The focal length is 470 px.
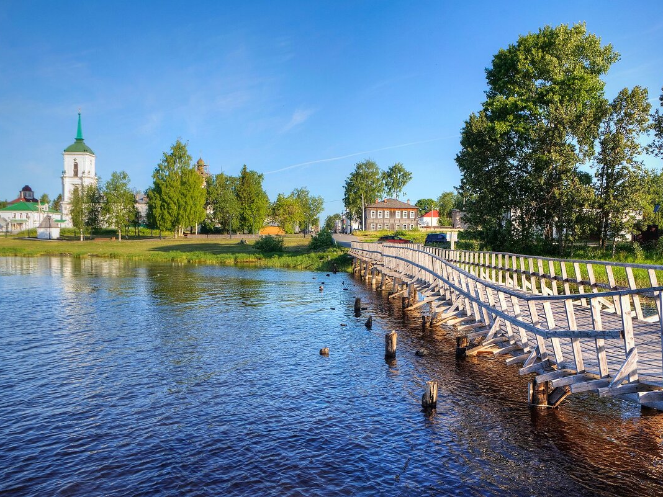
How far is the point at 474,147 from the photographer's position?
3809cm

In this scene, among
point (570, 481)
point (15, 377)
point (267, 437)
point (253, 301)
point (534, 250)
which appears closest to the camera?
point (570, 481)

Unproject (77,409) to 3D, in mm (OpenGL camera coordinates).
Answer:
(-6544, -4155, -12213)

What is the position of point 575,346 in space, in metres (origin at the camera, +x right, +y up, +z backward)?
(4.79, -1.93, -9.02)

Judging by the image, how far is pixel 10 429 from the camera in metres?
11.1

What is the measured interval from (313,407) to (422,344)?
7197 millimetres

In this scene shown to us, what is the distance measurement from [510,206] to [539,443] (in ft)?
98.3

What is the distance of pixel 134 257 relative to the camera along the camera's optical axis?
66.5 metres

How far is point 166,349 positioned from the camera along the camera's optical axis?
18.3 m

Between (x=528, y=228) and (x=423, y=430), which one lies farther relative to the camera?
(x=528, y=228)

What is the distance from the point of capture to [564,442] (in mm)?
9399

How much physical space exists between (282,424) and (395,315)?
46.4 feet

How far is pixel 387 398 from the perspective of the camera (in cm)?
1247

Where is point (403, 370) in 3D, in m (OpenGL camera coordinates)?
(2.29, -3.91, -14.81)

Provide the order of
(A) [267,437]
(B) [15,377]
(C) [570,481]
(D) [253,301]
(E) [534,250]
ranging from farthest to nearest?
(E) [534,250]
(D) [253,301]
(B) [15,377]
(A) [267,437]
(C) [570,481]

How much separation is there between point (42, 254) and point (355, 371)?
6903 cm

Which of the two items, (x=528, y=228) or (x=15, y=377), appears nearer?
(x=15, y=377)

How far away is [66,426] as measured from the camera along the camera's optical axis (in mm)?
11141

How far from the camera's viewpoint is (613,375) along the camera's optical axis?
8.20 meters

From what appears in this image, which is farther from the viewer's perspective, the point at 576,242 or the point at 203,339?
the point at 576,242

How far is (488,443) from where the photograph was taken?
9.54 meters

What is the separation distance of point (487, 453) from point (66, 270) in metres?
49.1

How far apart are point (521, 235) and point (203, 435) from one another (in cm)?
3274
